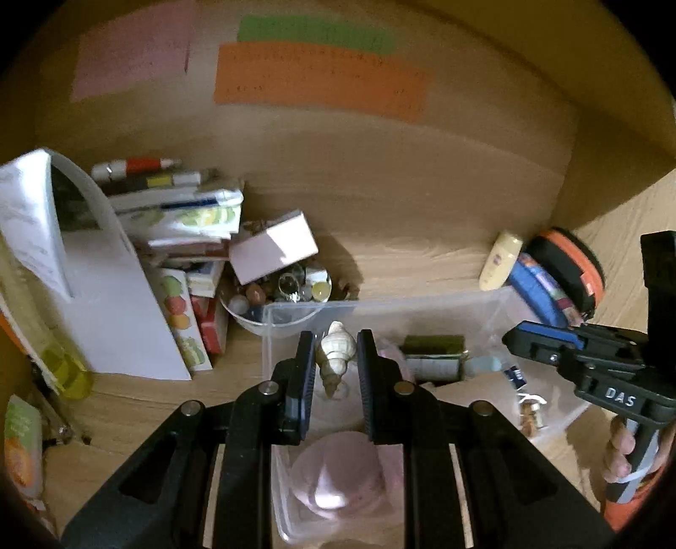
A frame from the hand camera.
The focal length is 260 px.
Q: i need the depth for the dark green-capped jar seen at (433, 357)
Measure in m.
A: 0.187m
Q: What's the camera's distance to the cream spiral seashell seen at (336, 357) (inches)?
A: 4.8in
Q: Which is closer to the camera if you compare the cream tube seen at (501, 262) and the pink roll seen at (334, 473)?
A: the pink roll
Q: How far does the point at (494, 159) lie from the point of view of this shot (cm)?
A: 26.8cm
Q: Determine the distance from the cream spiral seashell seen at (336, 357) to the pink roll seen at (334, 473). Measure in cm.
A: 7.2cm
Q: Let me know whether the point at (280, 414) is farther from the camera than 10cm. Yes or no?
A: no
